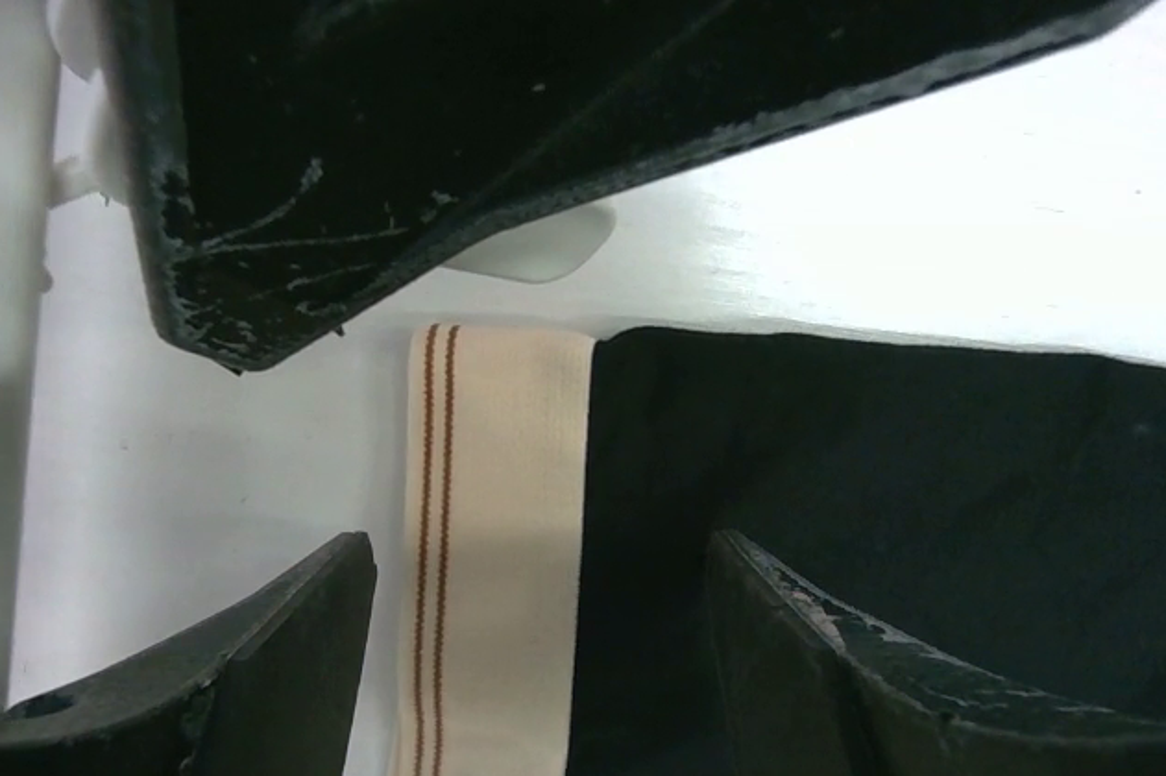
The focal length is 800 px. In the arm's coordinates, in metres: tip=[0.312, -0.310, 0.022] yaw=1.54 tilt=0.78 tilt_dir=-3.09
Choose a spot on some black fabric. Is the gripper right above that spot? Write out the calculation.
Black fabric: at (1050, 503)
Spot straight below the gripper: (541, 535)
Gap right in the picture ≈ 0.100 m
Gap up in the picture ≈ 0.006 m
Picture right, in the arm's axes = (cos(yaw), sin(yaw)) = (cos(1.54), sin(1.54)) = (0.031, 1.000)
Picture up, in the arm's axes = (-sin(yaw), cos(yaw)) = (-1.000, 0.031)
Move = gap right × picture right + gap up × picture up = 0.100 × (0.031, 1.000) + 0.006 × (-1.000, 0.031) = (-0.003, 0.100) m
Goal = tip + move = (0.312, -0.310) + (-0.003, 0.100) = (0.309, -0.210) m
Distance to move = √((-0.003)² + 0.100²) = 0.100 m
Lined up (within 0.02 m)? 0.100 ≥ 0.02, so no
